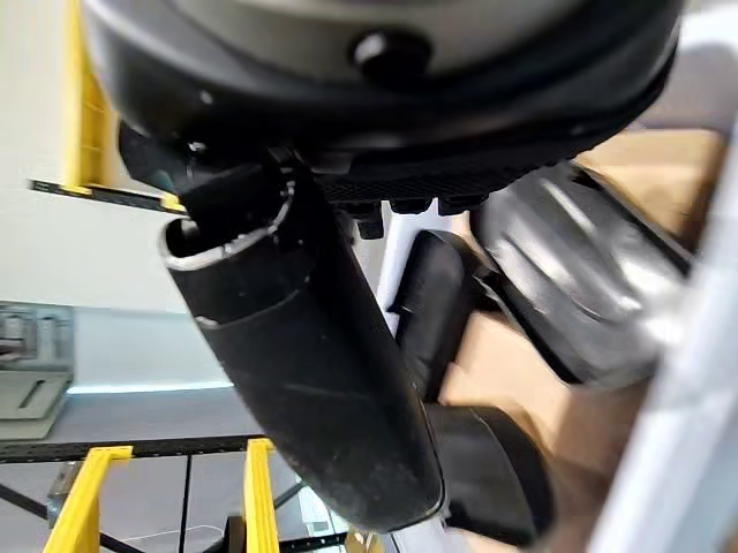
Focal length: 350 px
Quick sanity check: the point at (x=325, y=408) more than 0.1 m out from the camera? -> No.
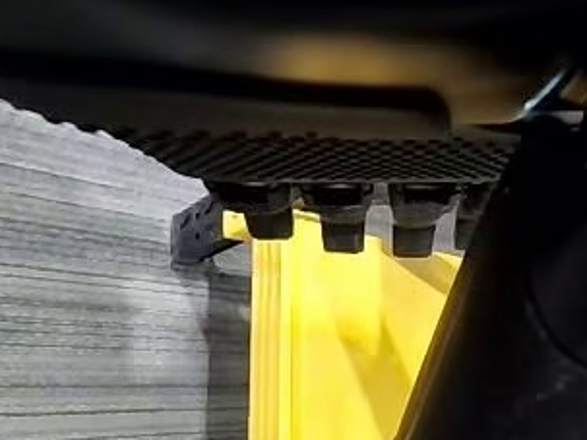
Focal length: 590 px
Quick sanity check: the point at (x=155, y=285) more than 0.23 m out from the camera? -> Yes.
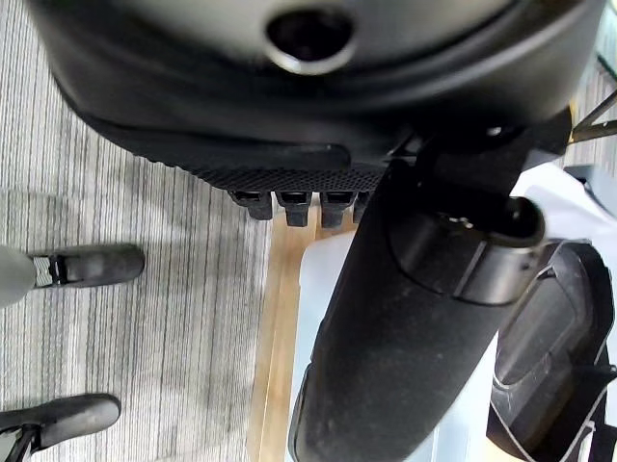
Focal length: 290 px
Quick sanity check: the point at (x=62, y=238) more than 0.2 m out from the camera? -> Yes.
